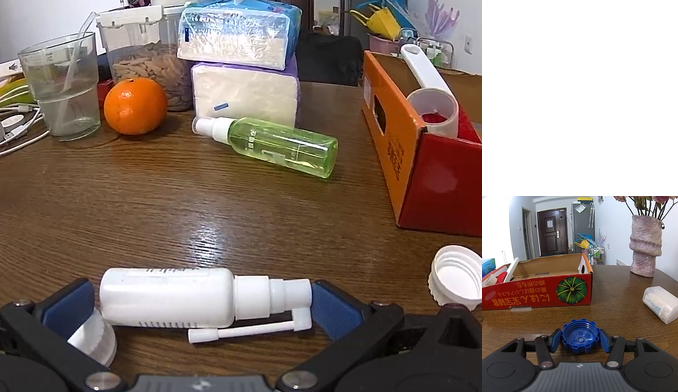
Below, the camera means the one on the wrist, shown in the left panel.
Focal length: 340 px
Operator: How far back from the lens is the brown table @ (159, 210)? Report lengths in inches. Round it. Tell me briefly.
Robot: Along the camera's viewing axis, the brown table @ (159, 210) is 9 in out.
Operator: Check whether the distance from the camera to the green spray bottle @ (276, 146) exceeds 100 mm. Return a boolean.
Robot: true
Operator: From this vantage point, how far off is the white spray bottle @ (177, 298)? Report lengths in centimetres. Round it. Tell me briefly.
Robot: Relative to the camera, the white spray bottle @ (177, 298) sits at a depth of 13 cm.
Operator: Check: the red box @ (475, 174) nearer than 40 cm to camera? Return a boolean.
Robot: true
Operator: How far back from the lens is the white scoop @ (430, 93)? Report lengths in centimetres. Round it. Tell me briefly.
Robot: The estimated depth of the white scoop @ (430, 93) from the camera is 23 cm.
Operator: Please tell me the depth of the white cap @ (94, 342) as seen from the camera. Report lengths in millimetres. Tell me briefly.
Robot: In camera coordinates, the white cap @ (94, 342) has a depth of 119 mm.
